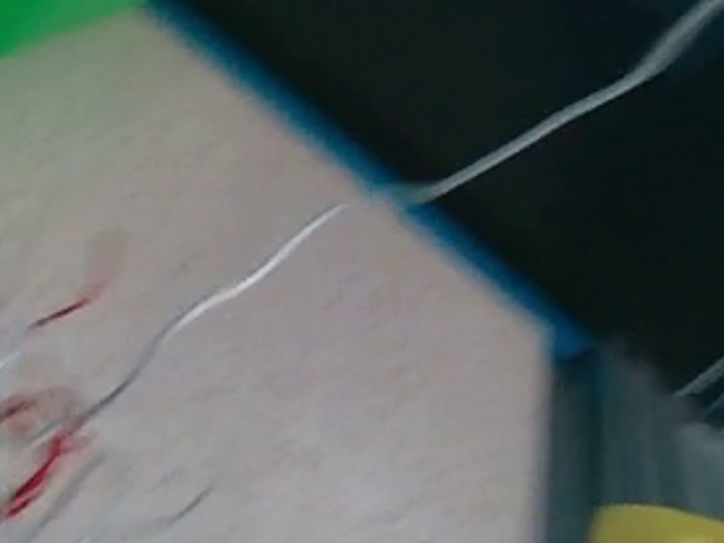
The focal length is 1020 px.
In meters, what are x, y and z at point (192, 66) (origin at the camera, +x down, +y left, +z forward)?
(-0.114, 0.094, 0.558)

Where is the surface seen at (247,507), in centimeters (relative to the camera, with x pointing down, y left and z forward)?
(8.0, 4.0, 35.5)

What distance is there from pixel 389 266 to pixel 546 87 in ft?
0.501

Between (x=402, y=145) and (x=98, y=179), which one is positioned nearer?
(x=98, y=179)

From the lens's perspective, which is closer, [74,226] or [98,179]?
[74,226]

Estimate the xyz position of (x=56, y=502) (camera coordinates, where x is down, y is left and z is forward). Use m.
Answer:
(0.069, 0.091, 0.302)

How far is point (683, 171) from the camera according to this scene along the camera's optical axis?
61.6 centimetres

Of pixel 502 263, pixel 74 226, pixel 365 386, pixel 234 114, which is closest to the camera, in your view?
pixel 74 226

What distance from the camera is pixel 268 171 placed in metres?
0.533

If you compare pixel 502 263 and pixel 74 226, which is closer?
pixel 74 226

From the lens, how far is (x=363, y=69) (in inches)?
24.59

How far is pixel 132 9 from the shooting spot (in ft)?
1.834

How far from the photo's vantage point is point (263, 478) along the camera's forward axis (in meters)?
0.371

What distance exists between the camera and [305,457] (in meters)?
0.395

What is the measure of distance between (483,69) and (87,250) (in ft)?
0.999

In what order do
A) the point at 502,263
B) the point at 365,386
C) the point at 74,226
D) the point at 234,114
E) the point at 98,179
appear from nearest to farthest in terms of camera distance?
the point at 74,226
the point at 98,179
the point at 365,386
the point at 234,114
the point at 502,263

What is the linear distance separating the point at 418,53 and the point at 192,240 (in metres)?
0.233

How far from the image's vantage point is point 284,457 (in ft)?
1.268

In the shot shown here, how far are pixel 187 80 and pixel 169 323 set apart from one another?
0.642ft

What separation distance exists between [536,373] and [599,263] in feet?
0.365

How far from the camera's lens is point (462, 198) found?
64.9 centimetres

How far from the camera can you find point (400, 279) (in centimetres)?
54.3

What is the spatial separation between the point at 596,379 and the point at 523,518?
186 millimetres
